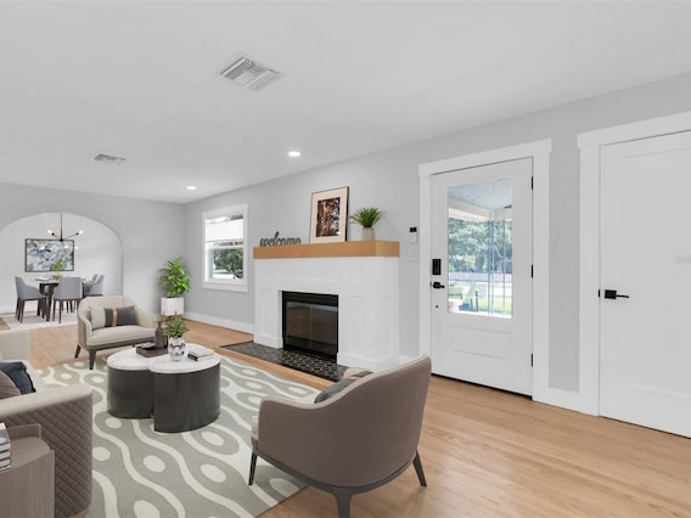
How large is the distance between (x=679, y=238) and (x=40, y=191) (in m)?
8.17

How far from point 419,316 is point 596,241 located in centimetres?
172

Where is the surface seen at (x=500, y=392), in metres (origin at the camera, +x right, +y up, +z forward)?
(1.40, -1.21, 3.52)

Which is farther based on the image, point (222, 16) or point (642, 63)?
point (642, 63)

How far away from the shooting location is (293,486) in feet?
6.59

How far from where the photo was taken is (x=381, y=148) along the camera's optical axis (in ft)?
14.4

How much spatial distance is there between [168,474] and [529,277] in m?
3.07

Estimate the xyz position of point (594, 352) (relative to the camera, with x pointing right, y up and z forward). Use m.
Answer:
(1.94, -0.73, 3.05)

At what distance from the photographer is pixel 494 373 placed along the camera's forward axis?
357 centimetres

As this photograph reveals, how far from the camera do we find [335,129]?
3.74 metres

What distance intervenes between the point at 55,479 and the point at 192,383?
1031mm

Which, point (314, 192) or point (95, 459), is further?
point (314, 192)

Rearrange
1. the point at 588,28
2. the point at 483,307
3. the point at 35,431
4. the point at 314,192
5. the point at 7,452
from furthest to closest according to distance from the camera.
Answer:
1. the point at 314,192
2. the point at 483,307
3. the point at 588,28
4. the point at 35,431
5. the point at 7,452

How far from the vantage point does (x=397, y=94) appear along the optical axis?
2.97 metres

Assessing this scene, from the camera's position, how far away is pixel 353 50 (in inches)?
92.2

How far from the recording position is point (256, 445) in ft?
6.35

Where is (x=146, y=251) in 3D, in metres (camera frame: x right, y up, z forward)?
(-3.94, 0.16, 7.37)

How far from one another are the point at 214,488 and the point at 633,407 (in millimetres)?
2964

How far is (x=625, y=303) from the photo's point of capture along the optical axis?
2.94 m

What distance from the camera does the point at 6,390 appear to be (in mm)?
1667

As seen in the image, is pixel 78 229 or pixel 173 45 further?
pixel 78 229

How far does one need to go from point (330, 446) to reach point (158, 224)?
23.4 ft

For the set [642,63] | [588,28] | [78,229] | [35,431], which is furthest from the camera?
[78,229]
